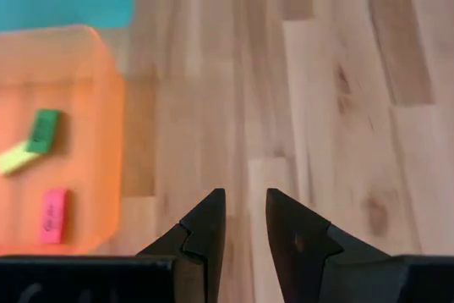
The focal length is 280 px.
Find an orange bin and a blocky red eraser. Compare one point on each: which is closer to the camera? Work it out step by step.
Orange bin: at (26, 71), depth: about 29.2 cm
Blocky red eraser: at (55, 198), depth: about 25.8 cm
Depths: 25.8 < 29.2
Closer to the camera: blocky red eraser
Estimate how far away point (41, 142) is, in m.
0.265
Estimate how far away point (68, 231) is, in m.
0.253
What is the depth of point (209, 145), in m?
0.261
